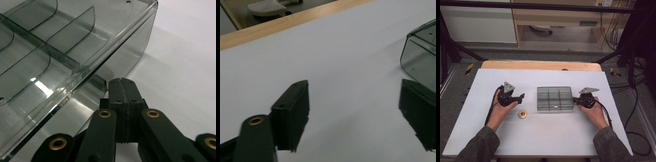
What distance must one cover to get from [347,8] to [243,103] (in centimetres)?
29.8

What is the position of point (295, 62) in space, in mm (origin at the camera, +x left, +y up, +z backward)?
(47, 27, -216)

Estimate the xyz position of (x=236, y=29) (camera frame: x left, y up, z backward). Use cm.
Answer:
(68.2, 38.7, -114.5)

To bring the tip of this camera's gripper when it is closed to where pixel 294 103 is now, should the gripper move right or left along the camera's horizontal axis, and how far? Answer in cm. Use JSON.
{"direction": "left", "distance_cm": 3.4}

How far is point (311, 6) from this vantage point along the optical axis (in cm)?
162.8

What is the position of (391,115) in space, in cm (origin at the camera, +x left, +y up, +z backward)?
(-6.6, -3.6, -14.7)

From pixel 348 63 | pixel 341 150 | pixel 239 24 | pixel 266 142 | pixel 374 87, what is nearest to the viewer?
pixel 266 142

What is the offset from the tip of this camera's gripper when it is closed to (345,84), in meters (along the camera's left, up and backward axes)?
(-0.003, 0.003, -0.067)

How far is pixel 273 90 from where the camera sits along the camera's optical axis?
0.19 m

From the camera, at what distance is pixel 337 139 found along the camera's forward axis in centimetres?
14.0

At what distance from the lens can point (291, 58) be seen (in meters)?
0.22

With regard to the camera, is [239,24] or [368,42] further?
[239,24]

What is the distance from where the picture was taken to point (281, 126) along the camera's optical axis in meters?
0.07

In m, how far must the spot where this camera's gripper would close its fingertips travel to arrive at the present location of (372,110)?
0.06

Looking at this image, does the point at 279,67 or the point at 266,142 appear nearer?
the point at 266,142

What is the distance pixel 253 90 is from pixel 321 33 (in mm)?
141

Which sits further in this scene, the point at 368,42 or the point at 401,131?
the point at 368,42

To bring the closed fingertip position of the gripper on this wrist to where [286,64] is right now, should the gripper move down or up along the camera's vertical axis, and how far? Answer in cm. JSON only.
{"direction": "up", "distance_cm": 3.1}

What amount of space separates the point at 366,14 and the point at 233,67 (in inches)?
9.81

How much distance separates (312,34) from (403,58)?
15.7 centimetres

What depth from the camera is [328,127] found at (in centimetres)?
14.8

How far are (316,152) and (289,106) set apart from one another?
0.09m

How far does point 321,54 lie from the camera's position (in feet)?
0.73

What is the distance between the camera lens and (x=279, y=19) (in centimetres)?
34.4

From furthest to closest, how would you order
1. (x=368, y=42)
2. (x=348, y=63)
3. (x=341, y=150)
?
1. (x=368, y=42)
2. (x=348, y=63)
3. (x=341, y=150)

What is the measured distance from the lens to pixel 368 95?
0.545 feet

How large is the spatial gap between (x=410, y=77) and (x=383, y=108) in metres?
0.06
